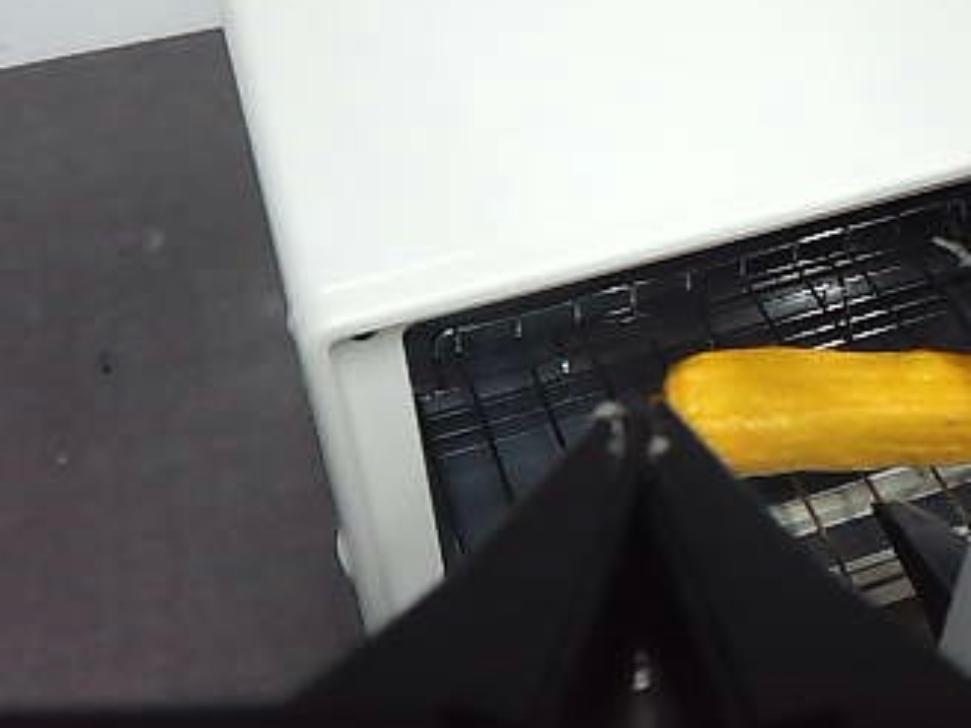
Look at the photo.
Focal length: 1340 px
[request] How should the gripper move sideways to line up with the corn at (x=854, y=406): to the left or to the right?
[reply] Right.
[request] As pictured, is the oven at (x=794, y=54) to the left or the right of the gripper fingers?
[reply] Right.
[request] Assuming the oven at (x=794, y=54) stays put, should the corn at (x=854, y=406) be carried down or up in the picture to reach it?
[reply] Up.
